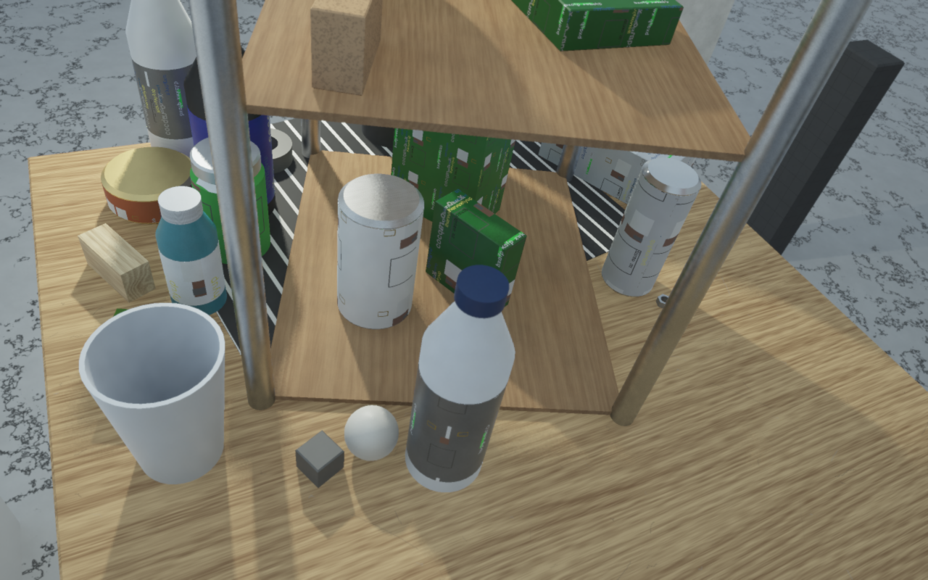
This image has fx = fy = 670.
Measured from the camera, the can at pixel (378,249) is 51.2 cm away.
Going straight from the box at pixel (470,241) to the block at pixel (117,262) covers 29.5 cm.
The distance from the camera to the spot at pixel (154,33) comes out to 59.9 cm.
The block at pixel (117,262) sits 55.9 cm from the camera.
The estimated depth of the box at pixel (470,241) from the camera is 57.3 cm.
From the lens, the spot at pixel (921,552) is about 51.3 cm away.
